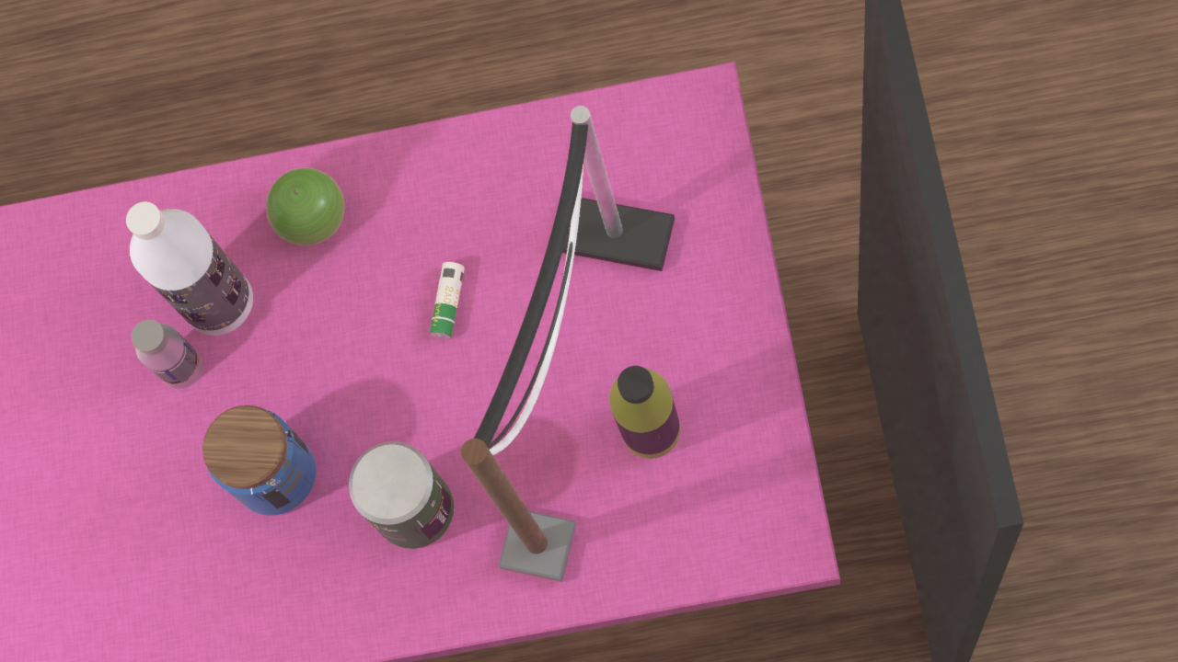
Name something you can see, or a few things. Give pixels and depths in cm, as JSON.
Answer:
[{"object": "jar", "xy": [259, 460], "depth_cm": 176.8}, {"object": "bottle", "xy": [167, 354], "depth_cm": 184.2}]

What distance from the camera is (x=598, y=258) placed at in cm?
190.1

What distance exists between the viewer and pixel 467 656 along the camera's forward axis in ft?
8.846

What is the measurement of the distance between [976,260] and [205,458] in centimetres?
134.8

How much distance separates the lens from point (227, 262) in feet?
6.095

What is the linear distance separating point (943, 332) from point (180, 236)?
671mm

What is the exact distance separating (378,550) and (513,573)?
0.417 feet

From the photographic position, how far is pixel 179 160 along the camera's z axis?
2.974m

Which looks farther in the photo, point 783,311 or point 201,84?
point 201,84

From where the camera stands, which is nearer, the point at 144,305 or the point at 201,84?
the point at 144,305

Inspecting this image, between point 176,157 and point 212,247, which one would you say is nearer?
point 212,247

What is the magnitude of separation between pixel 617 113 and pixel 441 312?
0.261 metres

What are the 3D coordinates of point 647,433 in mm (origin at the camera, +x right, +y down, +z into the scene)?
(51, 89, 1757)

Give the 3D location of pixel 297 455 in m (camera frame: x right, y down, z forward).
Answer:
(-0.259, 0.111, 1.803)

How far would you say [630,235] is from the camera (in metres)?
1.893

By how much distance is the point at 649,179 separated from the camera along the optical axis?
1924mm

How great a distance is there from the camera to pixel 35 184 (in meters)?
2.990

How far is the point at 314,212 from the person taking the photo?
1.887 m
